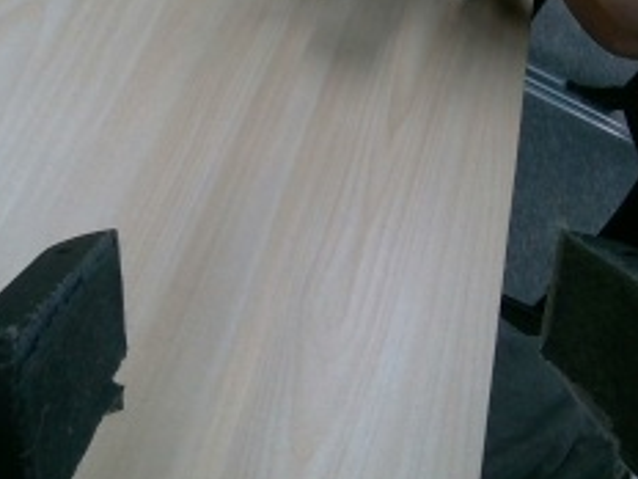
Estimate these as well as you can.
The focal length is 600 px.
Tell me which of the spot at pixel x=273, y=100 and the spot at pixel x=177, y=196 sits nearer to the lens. The spot at pixel x=177, y=196.
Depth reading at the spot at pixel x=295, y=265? 0.242m.
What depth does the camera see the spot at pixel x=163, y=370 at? 0.205m.
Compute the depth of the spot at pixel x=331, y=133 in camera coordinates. 0.280m.
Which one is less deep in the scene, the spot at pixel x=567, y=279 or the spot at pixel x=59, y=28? The spot at pixel x=567, y=279.
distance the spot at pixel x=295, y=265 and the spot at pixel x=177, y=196 0.055m.
